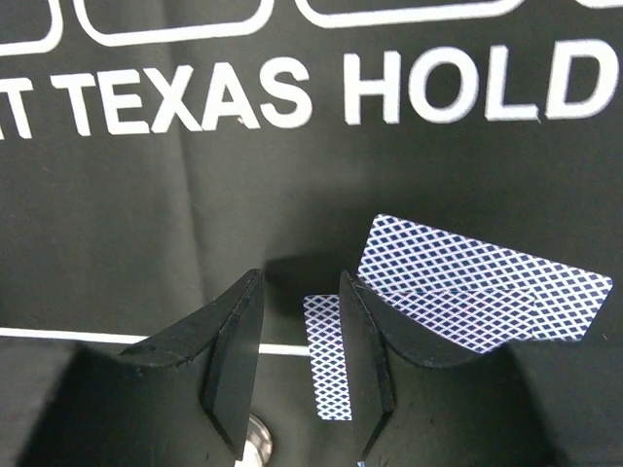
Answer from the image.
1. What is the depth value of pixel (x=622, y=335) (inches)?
5.5 inches
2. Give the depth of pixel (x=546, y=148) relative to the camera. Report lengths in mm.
124 millimetres
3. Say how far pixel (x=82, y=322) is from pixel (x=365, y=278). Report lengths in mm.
135 millimetres
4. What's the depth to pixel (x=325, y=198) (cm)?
14.1 centimetres
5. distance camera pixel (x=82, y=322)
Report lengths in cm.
18.0 centimetres
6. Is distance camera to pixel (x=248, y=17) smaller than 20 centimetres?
yes
